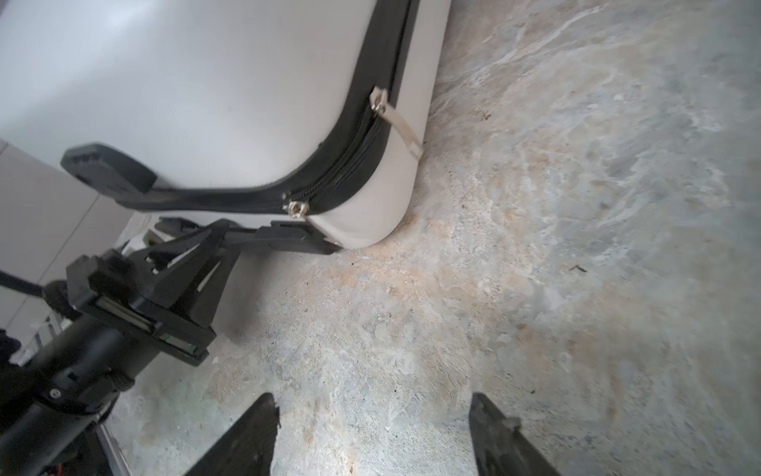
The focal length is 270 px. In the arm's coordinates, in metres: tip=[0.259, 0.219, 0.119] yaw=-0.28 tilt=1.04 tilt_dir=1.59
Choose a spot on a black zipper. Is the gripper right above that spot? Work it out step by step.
Black zipper: pixel (354, 156)
Where the gripper would land: (434, 410)
Gap right in the picture ≈ -0.003 m
Gap up in the picture ≈ 0.115 m
Picture right, in the arm's axes = (cos(yaw), sin(yaw)) = (cos(-0.28), sin(-0.28)) = (0.961, -0.276)
Picture up, in the arm's axes = (-sin(yaw), cos(yaw)) = (0.276, 0.961)
Move = gap right * picture right + gap up * picture up = -0.003 * (0.961, -0.276) + 0.115 * (0.276, 0.961) = (0.029, 0.111) m
Goal = tip + move = (0.259, 0.219) + (0.029, 0.111) = (0.288, 0.330) m
Distance to move = sqrt(0.029^2 + 0.111^2) = 0.115 m
Lined up (within 0.02 m)? 0.115 >= 0.02, so no
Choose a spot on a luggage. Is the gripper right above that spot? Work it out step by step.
Luggage: pixel (185, 83)
Where the gripper would land: (434, 410)
Gap right in the picture ≈ -0.026 m
Gap up in the picture ≈ 0.086 m
Picture right, in the arm's axes = (cos(yaw), sin(yaw)) = (cos(-0.28), sin(-0.28)) = (0.961, -0.276)
Picture up, in the arm's axes = (-sin(yaw), cos(yaw)) = (0.276, 0.961)
Move = gap right * picture right + gap up * picture up = -0.026 * (0.961, -0.276) + 0.086 * (0.276, 0.961) = (-0.001, 0.090) m
Goal = tip + move = (0.259, 0.219) + (-0.001, 0.090) = (0.258, 0.309) m
Distance to move = sqrt((-0.001)^2 + 0.090^2) = 0.090 m
Lined up (within 0.02 m)? 0.090 >= 0.02, so no
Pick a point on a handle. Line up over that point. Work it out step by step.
Handle: pixel (111, 169)
Where the gripper would land: (434, 410)
Gap right in the picture ≈ -0.101 m
Gap up in the picture ≈ 0.095 m
Picture right, in the arm's axes = (cos(yaw), sin(yaw)) = (cos(-0.28), sin(-0.28)) = (0.961, -0.276)
Picture up, in the arm's axes = (-sin(yaw), cos(yaw)) = (0.276, 0.961)
Move = gap right * picture right + gap up * picture up = -0.101 * (0.961, -0.276) + 0.095 * (0.276, 0.961) = (-0.071, 0.119) m
Goal = tip + move = (0.259, 0.219) + (-0.071, 0.119) = (0.188, 0.338) m
Distance to move = sqrt((-0.071)^2 + 0.119^2) = 0.139 m
Lined up to begin with (within 0.02 m)? 0.139 >= 0.02, so no
